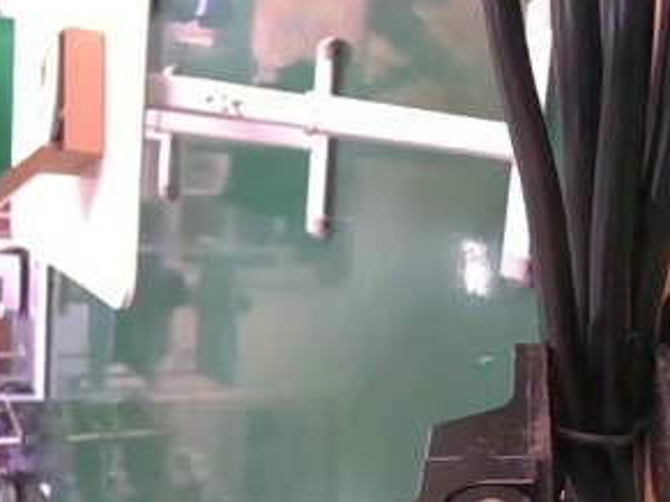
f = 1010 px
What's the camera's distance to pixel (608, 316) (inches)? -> around 5.7 in
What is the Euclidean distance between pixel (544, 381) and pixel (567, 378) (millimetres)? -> around 4 mm
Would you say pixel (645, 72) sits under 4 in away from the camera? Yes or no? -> no
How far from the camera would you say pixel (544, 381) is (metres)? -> around 0.149 m
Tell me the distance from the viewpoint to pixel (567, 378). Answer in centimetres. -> around 15.1 cm
